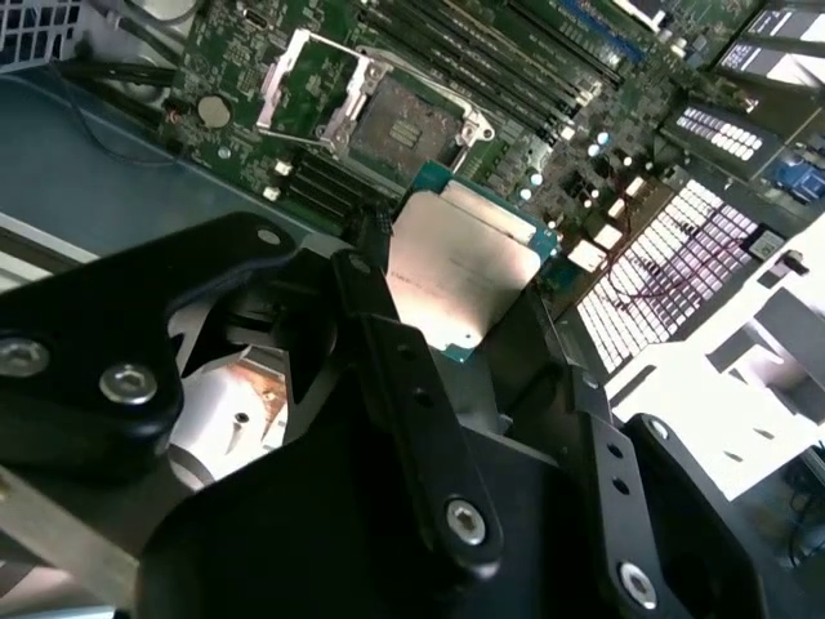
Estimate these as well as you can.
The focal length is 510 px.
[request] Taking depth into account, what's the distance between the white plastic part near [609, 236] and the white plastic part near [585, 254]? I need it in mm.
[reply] 19 mm.
